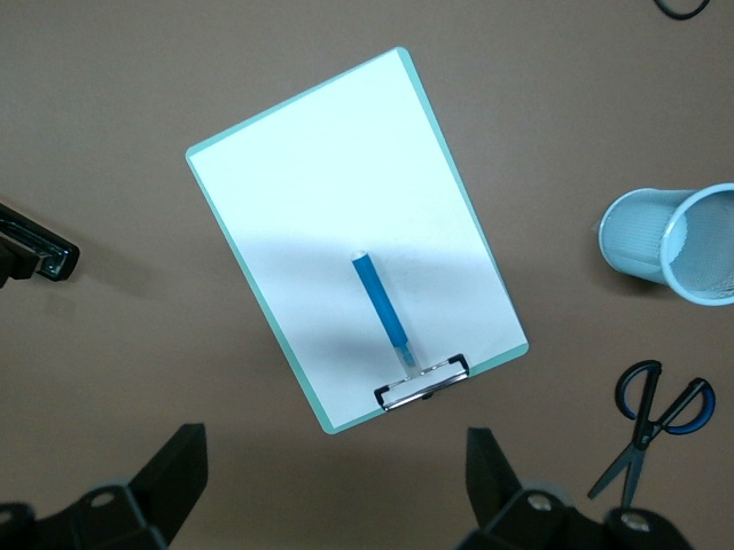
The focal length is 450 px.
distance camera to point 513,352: 43 cm
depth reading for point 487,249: 42 cm
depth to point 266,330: 44 cm
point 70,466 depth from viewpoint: 47 cm
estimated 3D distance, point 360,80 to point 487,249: 19 cm
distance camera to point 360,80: 39 cm
